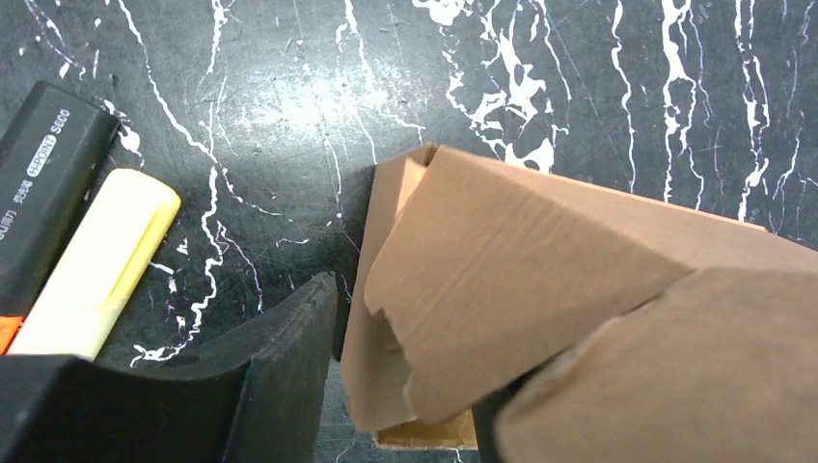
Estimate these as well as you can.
<question>Sharing only one half of the picture, right or left, which half would mostly leave out the orange-tipped black marker located at (55, 142)?</question>
<answer>right</answer>
<question>Suppose the orange-tipped black marker located at (55, 142) is slid to the left in the camera's view while the gripper stays still. Relative to the gripper, is the orange-tipped black marker located at (55, 142) moving away from it or toward it?</question>
<answer>away from it</answer>
